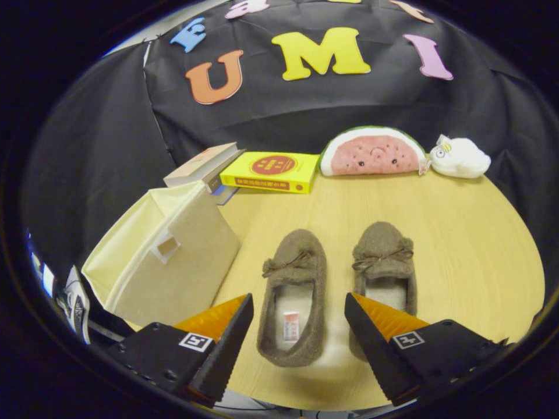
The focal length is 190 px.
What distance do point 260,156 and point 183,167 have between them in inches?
11.34

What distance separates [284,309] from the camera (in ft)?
0.543

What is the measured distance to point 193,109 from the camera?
0.784 metres

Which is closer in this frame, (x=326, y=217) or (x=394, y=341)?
(x=394, y=341)

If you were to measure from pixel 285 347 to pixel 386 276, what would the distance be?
0.452ft

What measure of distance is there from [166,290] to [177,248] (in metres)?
0.069

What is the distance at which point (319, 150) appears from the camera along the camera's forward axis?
77.6 cm

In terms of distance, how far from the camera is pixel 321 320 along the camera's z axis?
0.487 ft

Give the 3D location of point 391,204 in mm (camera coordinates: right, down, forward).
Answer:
(245, -14, 363)

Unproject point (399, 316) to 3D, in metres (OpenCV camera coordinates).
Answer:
(0.072, 0.078, 0.081)

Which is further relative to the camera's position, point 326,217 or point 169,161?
point 169,161

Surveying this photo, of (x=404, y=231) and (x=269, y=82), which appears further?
(x=269, y=82)

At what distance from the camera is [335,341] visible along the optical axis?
0.555 feet

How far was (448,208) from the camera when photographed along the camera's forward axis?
292mm

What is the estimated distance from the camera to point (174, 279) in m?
0.206

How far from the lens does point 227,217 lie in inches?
18.13

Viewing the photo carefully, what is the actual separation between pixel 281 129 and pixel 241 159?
0.302 m

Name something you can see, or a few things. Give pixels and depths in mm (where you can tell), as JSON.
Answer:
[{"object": "tilted pale book", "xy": [203, 164], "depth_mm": 556}, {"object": "yellow book", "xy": [270, 171], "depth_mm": 507}, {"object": "cream fabric storage box", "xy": [165, 255], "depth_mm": 202}, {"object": "light wood-grain table", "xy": [450, 233], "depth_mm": 242}, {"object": "small white plush toy", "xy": [460, 157]}, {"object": "watermelon-slice cushion", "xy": [372, 153], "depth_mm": 425}]
